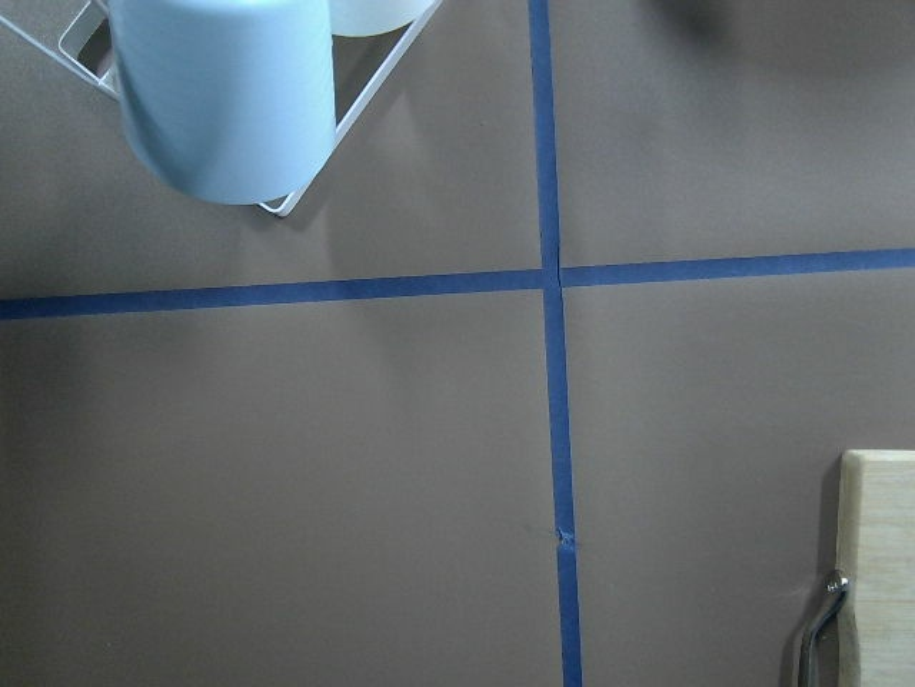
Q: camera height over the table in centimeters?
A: 33.4cm
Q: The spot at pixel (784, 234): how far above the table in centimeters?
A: 0.0cm
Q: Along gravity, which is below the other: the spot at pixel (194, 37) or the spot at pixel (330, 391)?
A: the spot at pixel (330, 391)
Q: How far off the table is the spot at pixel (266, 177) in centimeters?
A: 10.0cm
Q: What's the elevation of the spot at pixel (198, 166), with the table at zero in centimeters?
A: 10.9cm
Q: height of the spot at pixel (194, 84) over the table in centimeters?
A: 13.1cm
